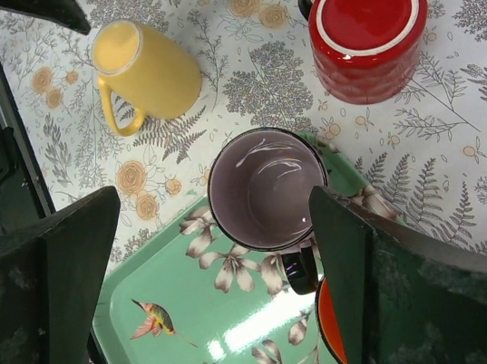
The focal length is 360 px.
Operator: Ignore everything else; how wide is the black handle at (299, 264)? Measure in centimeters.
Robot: 2.1 centimeters
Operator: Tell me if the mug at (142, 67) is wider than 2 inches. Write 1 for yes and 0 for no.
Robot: 1
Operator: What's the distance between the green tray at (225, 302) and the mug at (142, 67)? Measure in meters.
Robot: 0.233 meters
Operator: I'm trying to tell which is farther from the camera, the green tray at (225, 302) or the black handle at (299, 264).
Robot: the green tray
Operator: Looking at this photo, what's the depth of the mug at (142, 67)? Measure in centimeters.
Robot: 31.9 centimeters
